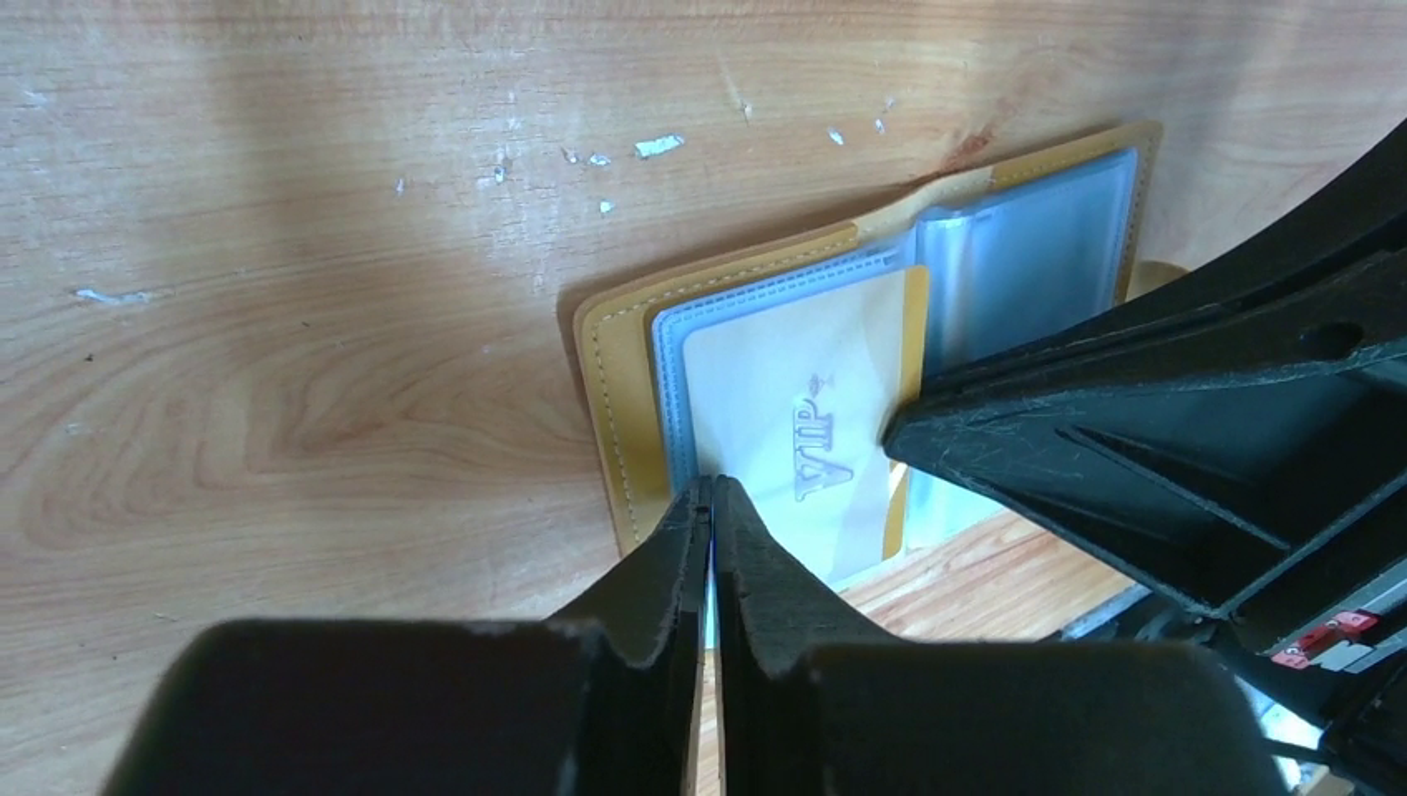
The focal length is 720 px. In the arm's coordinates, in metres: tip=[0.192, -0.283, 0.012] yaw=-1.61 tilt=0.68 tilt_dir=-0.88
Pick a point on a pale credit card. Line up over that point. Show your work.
Pale credit card: at (798, 407)
Where the gripper would land: (690, 471)
Gap right in the picture ≈ 0.020 m
Gap up in the picture ≈ 0.015 m
Picture right, in the arm's axes = (cos(yaw), sin(yaw)) = (cos(-1.61), sin(-1.61)) = (-0.039, -0.999)
Picture up, in the arm's axes = (-sin(yaw), cos(yaw)) = (0.999, -0.039)
Move = gap right × picture right + gap up × picture up = 0.020 × (-0.039, -0.999) + 0.015 × (0.999, -0.039) = (0.014, -0.021) m
New position = tip + move = (0.192, -0.283) + (0.014, -0.021) = (0.206, -0.304) m
Length of the move = √(0.014² + (-0.021)²) = 0.025 m
Lined up already (within 0.02 m)? 0.025 ≥ 0.02, so no
